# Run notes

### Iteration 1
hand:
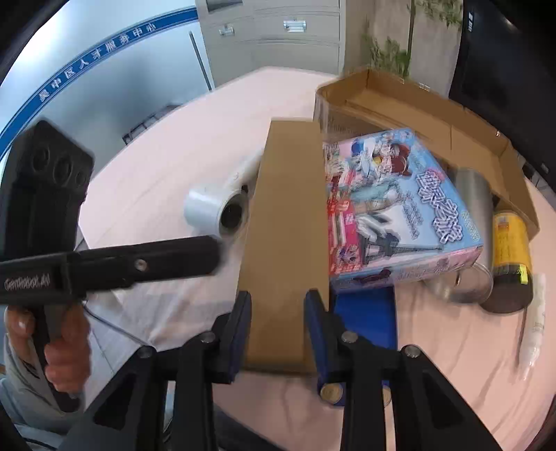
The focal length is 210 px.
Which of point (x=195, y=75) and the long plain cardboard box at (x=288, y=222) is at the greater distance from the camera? point (x=195, y=75)
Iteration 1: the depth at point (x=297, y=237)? 0.138 metres
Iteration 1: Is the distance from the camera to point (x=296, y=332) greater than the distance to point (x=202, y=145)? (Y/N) N

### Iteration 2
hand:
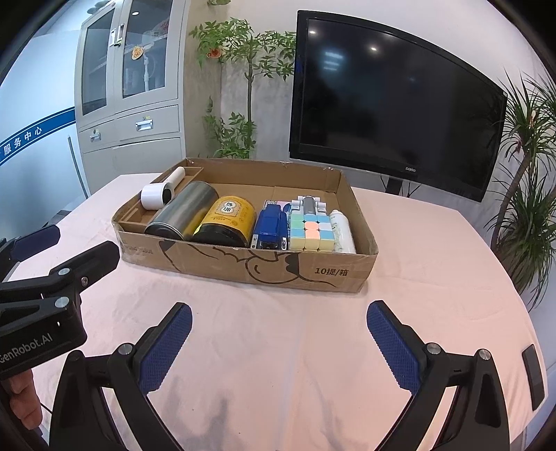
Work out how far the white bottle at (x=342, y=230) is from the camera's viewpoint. 0.380 metres
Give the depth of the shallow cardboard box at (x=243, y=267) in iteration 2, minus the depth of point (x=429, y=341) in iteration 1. 0.160 metres
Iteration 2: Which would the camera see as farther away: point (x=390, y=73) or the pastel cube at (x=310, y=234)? point (x=390, y=73)
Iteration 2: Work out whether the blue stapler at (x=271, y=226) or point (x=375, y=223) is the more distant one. point (x=375, y=223)
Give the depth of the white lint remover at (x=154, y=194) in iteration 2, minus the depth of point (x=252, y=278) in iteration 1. 0.282 metres
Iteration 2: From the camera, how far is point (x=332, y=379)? 0.225 metres
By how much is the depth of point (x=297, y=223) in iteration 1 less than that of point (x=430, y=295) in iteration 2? 0.186 metres
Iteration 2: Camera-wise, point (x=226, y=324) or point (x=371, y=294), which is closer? point (x=226, y=324)
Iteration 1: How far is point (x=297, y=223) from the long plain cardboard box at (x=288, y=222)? 0.006 metres
